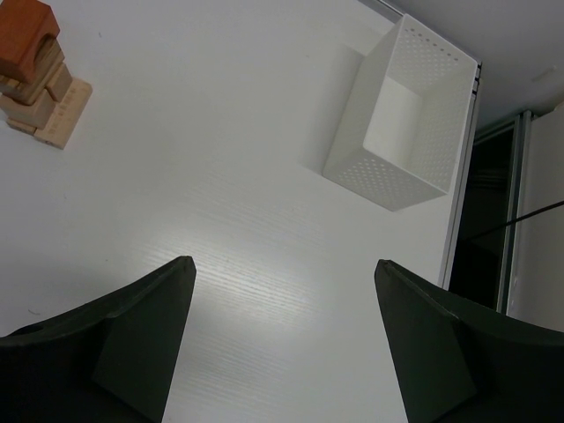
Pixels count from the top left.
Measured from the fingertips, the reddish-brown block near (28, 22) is 11.5 in away.
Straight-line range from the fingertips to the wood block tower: 12.4 in.
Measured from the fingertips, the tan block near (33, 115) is 12.1 in away.
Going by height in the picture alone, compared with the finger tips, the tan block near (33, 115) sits higher.
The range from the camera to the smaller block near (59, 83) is 13.1 in.
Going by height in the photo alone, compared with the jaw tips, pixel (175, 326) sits lower.
